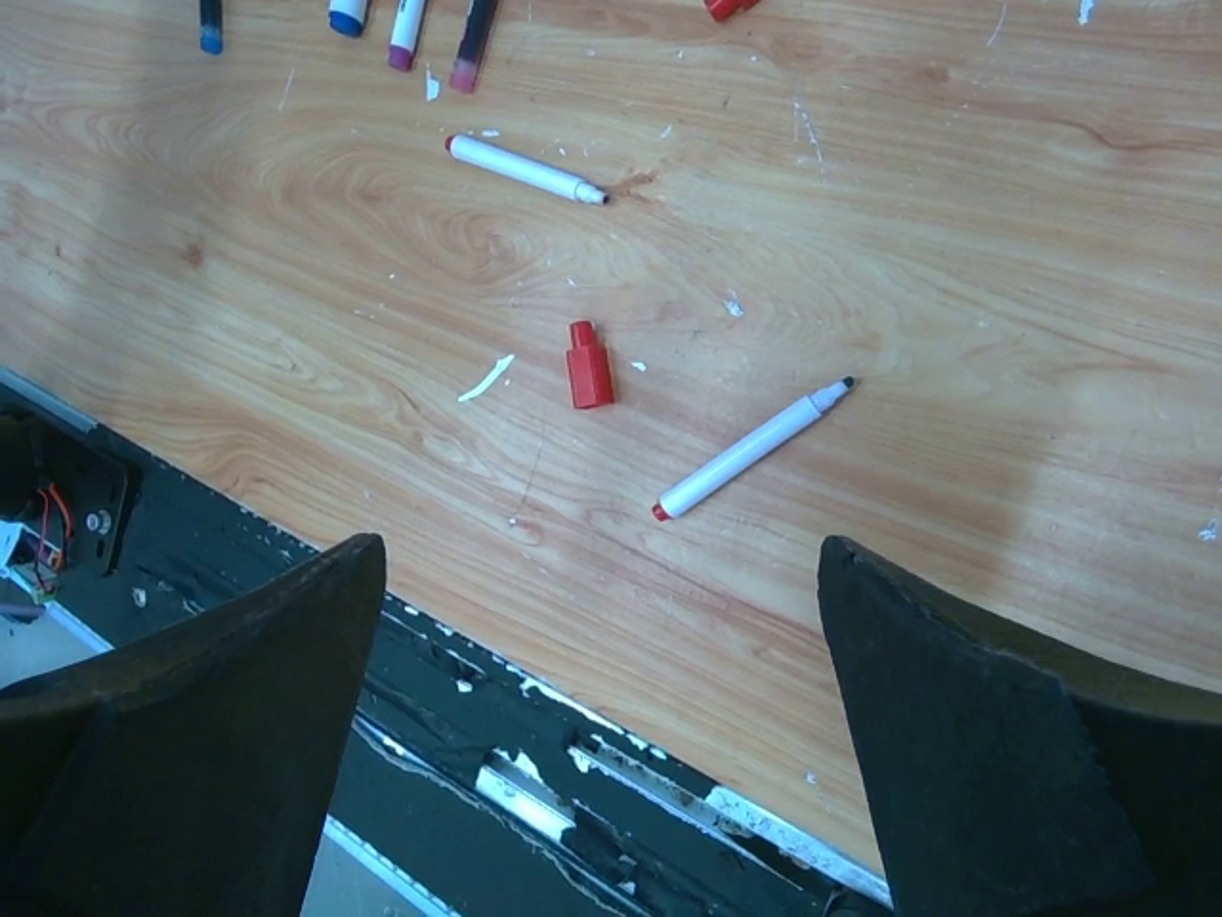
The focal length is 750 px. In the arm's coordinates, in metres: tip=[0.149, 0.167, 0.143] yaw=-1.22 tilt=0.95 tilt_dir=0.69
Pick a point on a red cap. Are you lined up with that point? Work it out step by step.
Red cap: at (587, 358)
Where the gripper would land if it went straight down: (744, 509)
Offset right in the picture ≈ -0.059 m
Offset up in the picture ≈ 0.058 m
Picture right, in the arm's axes = (cos(yaw), sin(yaw)) = (cos(-1.22), sin(-1.22)) = (0.344, -0.939)
Picture up, in the arm's axes = (-sin(yaw), cos(yaw)) = (0.939, 0.344)
Move = offset right × picture right + offset up × picture up = -0.059 × (0.344, -0.939) + 0.058 × (0.939, 0.344) = (0.034, 0.075) m
New position = tip + move = (0.149, 0.167) + (0.034, 0.075) = (0.183, 0.242) m
Length of the move = √(0.034² + 0.075²) = 0.082 m
Lined up (within 0.02 m)? 0.082 ≥ 0.02, so no
